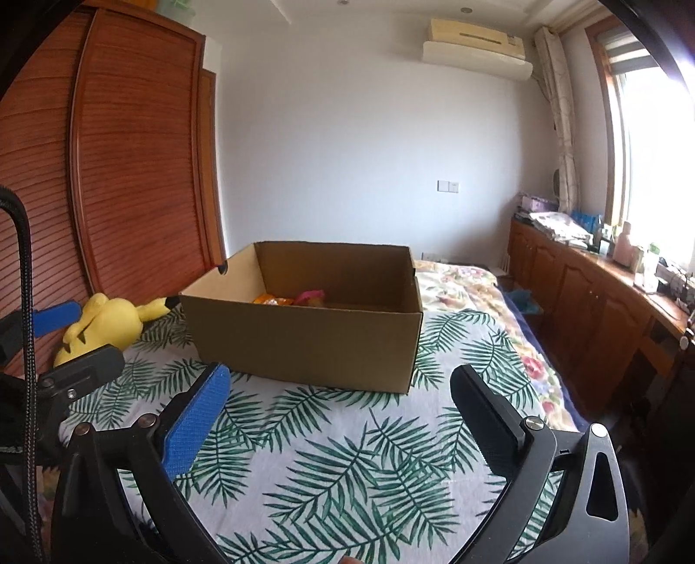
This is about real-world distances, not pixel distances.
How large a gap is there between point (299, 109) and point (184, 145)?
1.155m

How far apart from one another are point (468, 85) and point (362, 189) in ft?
4.164

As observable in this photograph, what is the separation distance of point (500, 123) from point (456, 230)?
100.6 centimetres

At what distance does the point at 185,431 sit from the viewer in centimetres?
6.7

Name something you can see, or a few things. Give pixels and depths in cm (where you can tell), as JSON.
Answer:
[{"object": "floral bedspread", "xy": [469, 294], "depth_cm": 111.6}, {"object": "pink packet", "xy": [309, 297], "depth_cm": 48.6}, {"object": "orange packet", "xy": [271, 299]}]

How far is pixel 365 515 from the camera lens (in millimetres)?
176

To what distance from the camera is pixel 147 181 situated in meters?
0.823

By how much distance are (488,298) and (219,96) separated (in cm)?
258.8

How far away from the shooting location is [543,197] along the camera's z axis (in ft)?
5.562

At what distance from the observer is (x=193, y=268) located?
3.963 ft

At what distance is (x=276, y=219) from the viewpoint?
221.8 cm

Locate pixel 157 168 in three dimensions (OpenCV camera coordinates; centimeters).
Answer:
(-78.1, -51.0, 86.5)

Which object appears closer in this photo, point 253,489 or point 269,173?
point 253,489

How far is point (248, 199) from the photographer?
85.69 inches

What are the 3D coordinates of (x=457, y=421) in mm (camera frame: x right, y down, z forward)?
(140, 159, 269)

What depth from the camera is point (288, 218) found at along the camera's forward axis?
219.7cm

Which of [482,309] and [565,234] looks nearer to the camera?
[482,309]

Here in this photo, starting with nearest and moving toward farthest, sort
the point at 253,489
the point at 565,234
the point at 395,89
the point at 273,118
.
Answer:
the point at 253,489
the point at 565,234
the point at 395,89
the point at 273,118
